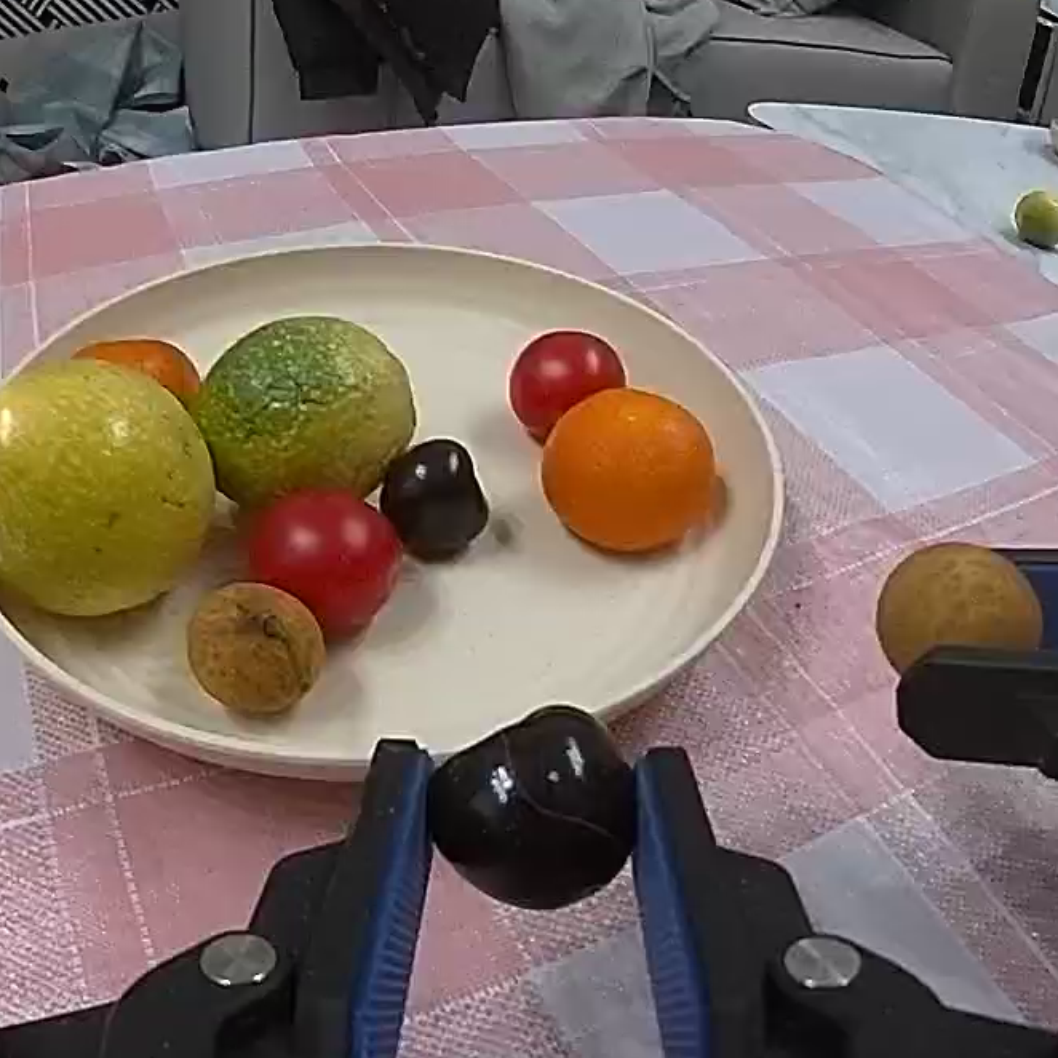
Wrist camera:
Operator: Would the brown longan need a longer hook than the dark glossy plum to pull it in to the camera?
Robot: Yes
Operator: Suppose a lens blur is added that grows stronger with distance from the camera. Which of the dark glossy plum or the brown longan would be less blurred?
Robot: The dark glossy plum
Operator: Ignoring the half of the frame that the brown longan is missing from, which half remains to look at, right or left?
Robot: Left
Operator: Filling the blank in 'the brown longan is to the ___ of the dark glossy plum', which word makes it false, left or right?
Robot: Right
